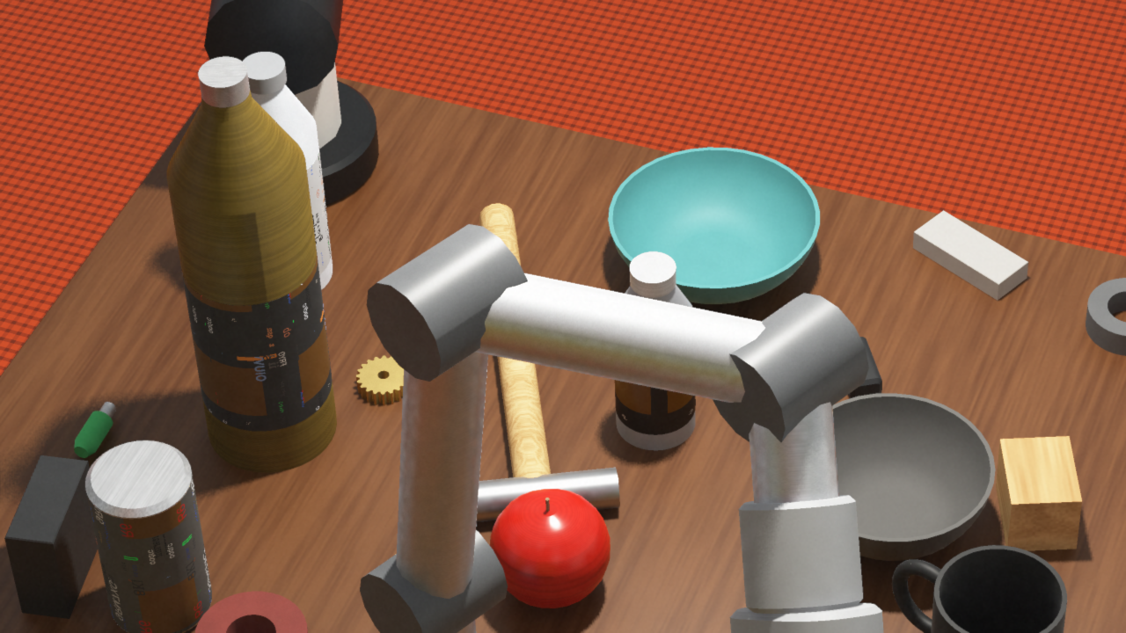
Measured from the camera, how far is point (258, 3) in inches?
84.98

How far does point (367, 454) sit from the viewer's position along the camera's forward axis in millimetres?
2100

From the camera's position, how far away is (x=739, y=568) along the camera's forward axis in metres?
2.014

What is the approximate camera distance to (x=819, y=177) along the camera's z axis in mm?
3476

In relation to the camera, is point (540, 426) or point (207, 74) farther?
point (540, 426)

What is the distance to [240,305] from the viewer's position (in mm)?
1984

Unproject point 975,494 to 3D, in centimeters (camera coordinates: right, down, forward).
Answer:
(26.8, 11.6, 201.7)

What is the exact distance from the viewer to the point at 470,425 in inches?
67.33

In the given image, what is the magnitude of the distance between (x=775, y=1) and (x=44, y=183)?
35.09 inches

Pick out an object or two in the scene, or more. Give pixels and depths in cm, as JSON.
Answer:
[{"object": "mug", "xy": [986, 592], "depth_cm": 193.5}, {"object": "gear", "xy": [381, 381], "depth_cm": 213.5}]

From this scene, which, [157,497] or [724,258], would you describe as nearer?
[157,497]

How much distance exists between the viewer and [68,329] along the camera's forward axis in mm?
2199

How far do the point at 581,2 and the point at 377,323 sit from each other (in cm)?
210.0

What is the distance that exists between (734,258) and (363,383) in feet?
0.945

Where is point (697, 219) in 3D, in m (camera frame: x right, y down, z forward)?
(0.097, -0.070, 2.252)

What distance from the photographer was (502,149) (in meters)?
2.325

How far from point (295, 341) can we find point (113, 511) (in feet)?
0.604

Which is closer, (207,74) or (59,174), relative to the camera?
(207,74)
